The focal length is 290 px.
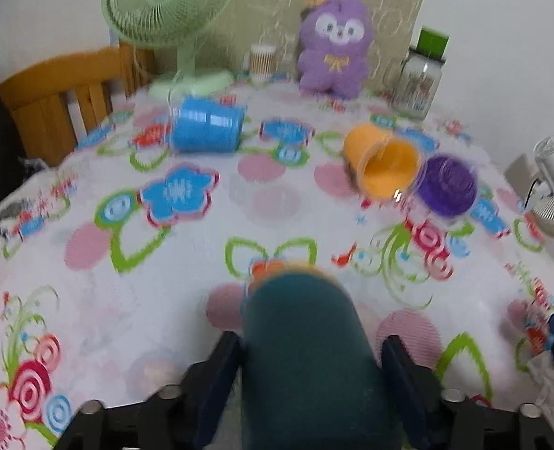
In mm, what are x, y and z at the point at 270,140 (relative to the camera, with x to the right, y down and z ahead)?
(-9, -110, 359)

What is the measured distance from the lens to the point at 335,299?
0.404 feet

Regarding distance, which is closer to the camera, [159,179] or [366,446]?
[366,446]

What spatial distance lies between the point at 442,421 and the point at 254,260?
7.29 inches

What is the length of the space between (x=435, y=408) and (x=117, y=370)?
18.9 cm

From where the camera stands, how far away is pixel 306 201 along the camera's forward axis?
279 millimetres

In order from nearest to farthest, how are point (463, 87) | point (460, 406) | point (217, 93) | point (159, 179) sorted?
point (460, 406), point (159, 179), point (217, 93), point (463, 87)

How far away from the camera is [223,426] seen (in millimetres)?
138

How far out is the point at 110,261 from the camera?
217mm

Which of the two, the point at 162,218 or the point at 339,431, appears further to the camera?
the point at 162,218

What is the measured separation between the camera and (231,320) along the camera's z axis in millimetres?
189

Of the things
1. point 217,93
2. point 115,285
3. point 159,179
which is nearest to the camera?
point 115,285

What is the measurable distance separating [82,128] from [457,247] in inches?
35.72

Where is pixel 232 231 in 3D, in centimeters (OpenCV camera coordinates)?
(-3.9, 0.5, 24.6)

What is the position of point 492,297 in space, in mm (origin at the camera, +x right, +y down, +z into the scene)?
(205, 64, 209)

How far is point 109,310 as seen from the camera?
0.612 feet

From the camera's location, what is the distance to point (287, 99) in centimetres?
47.0

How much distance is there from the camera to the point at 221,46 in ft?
1.77

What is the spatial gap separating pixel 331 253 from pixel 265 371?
0.511ft

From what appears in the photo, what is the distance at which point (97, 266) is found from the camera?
213mm

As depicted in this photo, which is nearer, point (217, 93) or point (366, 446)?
point (366, 446)

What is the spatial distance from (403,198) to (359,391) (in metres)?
0.26

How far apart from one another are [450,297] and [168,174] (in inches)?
12.23
